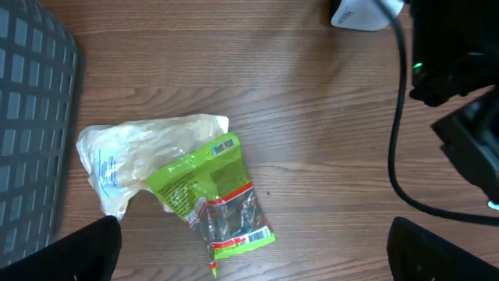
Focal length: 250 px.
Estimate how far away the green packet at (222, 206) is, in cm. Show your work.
Physical span ~ 18.1 cm
Edges: (189, 154), (249, 250)
Span in pixels = sqrt((249 - 189)**2 + (250 - 154)**2) = 113 px
Depth = focal length * physical span / span in pixels = 250 * 18.1 / 113 = 40.0 cm
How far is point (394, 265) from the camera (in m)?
0.087
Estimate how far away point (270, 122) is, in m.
0.406
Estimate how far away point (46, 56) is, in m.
0.283
